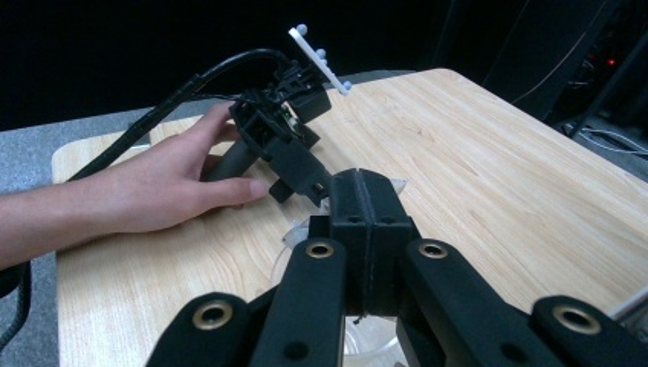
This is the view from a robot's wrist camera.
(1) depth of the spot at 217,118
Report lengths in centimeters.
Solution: 28 centimeters
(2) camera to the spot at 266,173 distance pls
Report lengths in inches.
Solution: 14 inches
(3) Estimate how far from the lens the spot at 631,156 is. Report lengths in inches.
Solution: 59 inches
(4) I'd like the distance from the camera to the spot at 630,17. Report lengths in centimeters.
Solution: 144 centimeters
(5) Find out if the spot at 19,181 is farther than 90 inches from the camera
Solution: Nope
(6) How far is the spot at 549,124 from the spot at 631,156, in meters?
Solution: 0.39 meters
